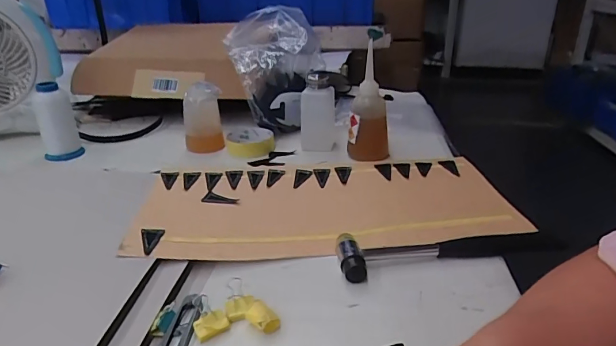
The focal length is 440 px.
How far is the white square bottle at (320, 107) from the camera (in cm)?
73.3
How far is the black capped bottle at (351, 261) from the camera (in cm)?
44.6
